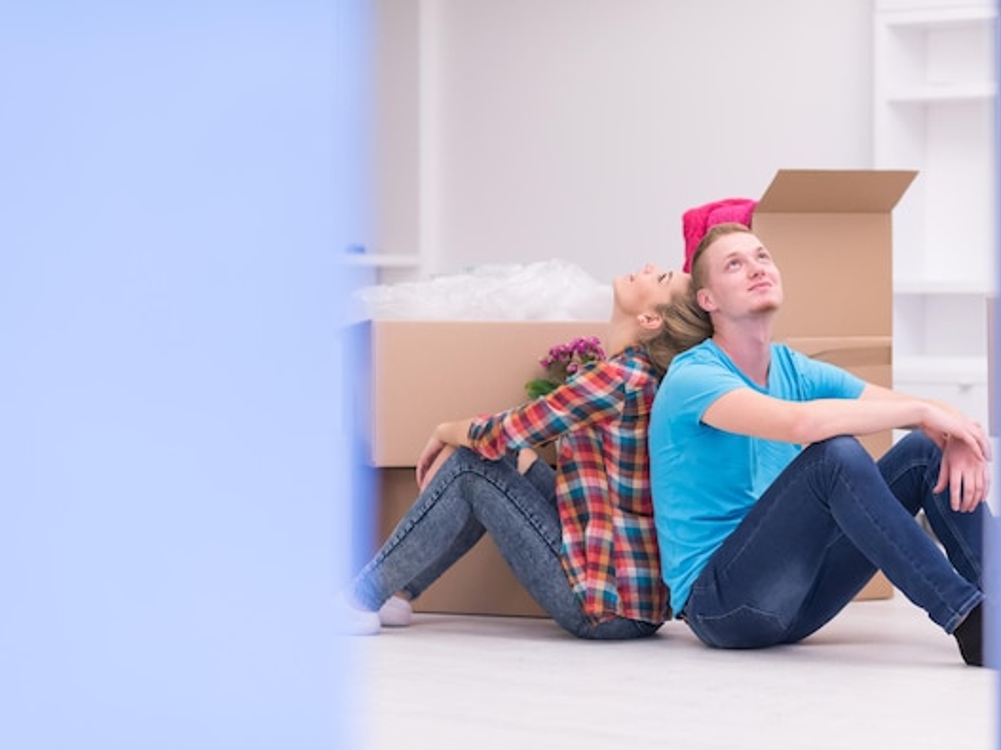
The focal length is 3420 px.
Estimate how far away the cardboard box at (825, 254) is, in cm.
596.6
